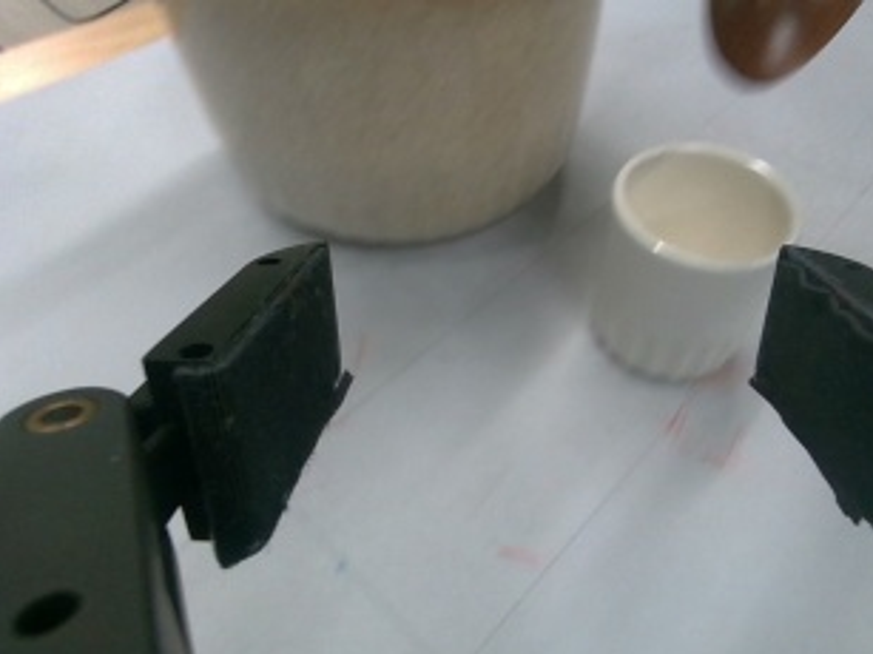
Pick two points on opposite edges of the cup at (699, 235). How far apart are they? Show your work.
Real size ≈ 8.7 cm
Endpoints: (673, 380), (716, 148)
Size in the image = sqrt((716 - 673)^2 + (380 - 148)^2) = 236 px
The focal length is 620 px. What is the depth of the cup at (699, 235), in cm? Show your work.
Distance = focal length * real size / size in the image = 620 * 8.7 / 236 = 22.9 cm
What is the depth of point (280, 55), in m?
0.19
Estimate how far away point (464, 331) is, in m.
0.26
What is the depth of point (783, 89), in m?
0.38
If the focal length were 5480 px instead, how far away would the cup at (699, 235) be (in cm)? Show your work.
Distance = focal length * real size / size in the image = 5480 * 8.7 / 236 = 202.0 cm
